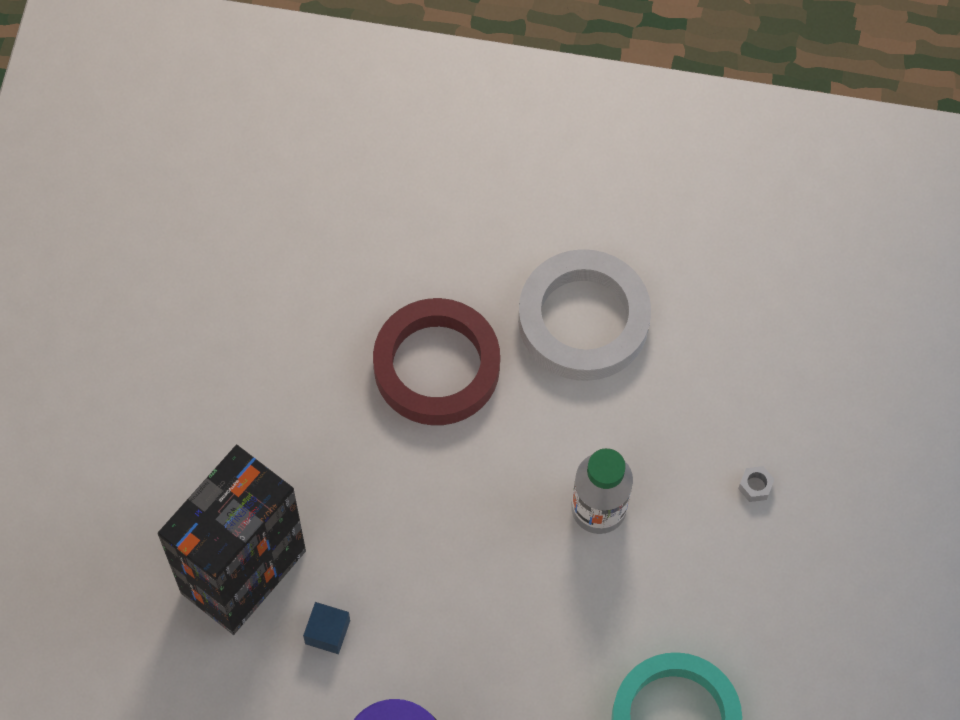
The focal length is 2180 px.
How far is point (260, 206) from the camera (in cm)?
194.3
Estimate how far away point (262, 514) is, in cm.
166.3
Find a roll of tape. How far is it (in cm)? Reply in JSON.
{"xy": [428, 318], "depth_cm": 188.2}
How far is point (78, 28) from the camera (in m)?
2.013
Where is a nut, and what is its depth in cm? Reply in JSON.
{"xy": [761, 475], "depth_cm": 184.0}
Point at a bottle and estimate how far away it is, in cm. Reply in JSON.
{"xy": [601, 491], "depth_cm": 175.3}
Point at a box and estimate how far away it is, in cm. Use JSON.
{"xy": [234, 539], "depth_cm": 165.5}
